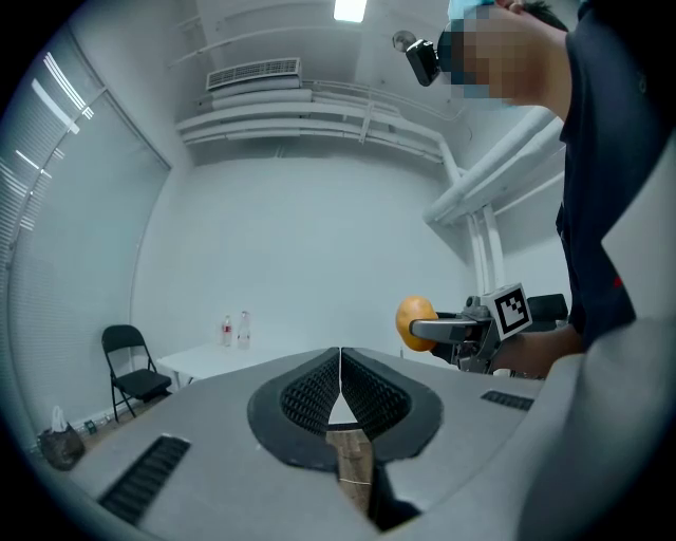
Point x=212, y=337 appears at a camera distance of 1130 mm.
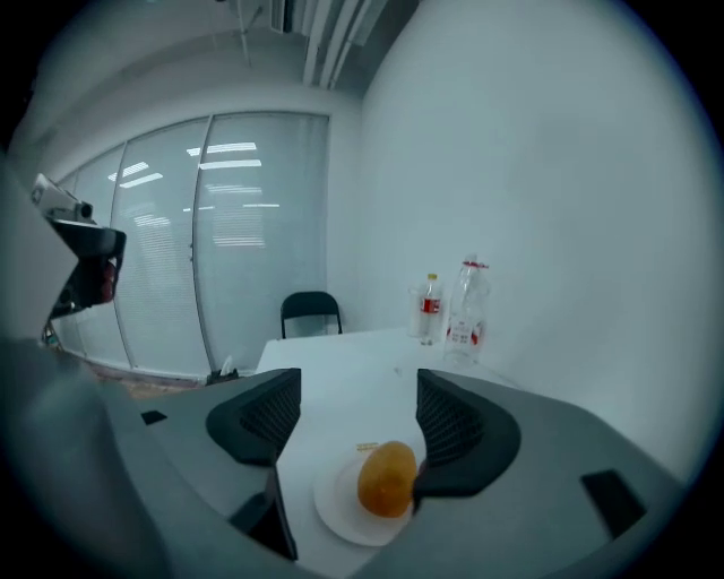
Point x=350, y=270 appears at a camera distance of 1514 mm.
